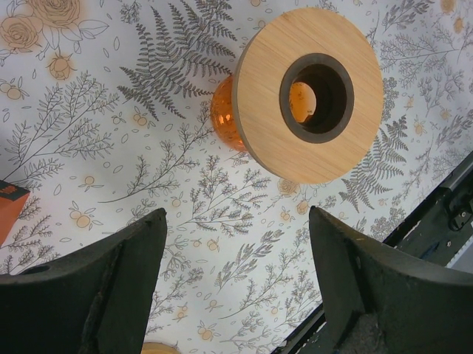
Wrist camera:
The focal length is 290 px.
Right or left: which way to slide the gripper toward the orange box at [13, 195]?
To grasp the orange box at [13, 195], the jaws have to slide left.

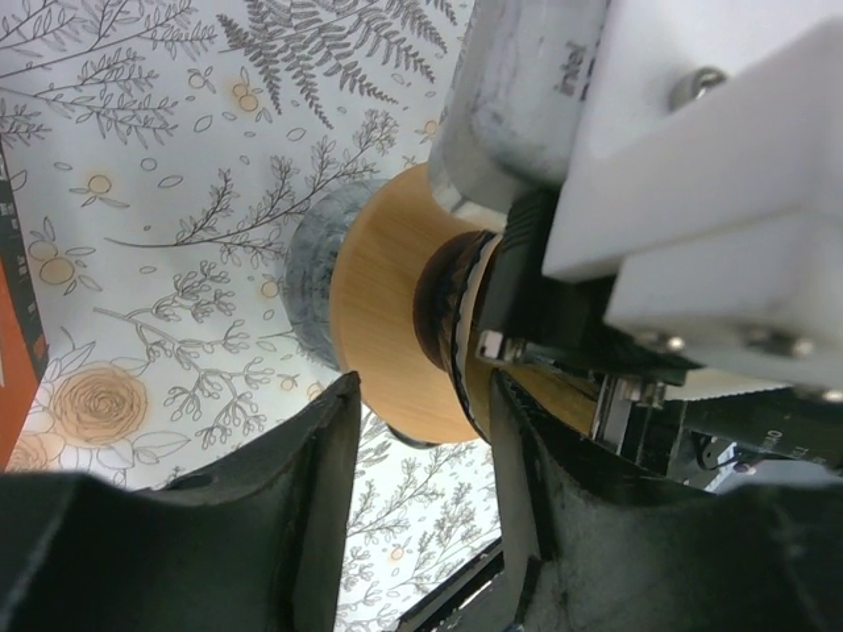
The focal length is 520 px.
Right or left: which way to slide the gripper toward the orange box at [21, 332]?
To grasp the orange box at [21, 332], the jaws have to slide left.

